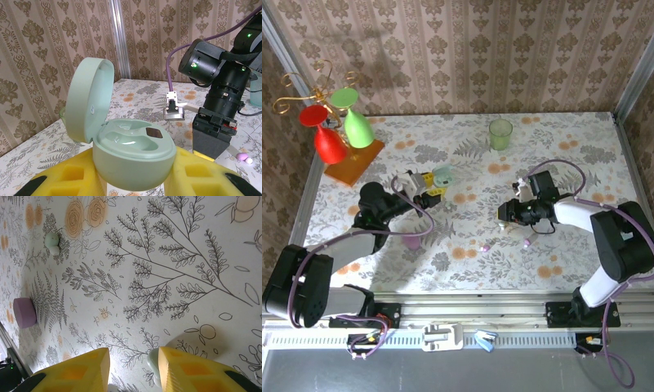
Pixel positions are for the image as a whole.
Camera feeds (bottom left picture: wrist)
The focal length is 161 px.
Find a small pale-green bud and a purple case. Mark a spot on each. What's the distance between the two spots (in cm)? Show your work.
Small pale-green bud: pixel (152, 361), depth ≈ 11.6 cm
Purple case: pixel (24, 312), depth ≈ 28.0 cm
Gap in the image plane ≈ 20.6 cm
Depth gap = 28.0 − 11.6 = 16.4 cm
Total distance = √(gap in the image plane² + depth gap²) = √(20.6² + 16.4²) = 26.3 cm
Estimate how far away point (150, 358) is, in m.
0.118
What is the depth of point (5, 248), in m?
0.402
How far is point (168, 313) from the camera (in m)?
0.110
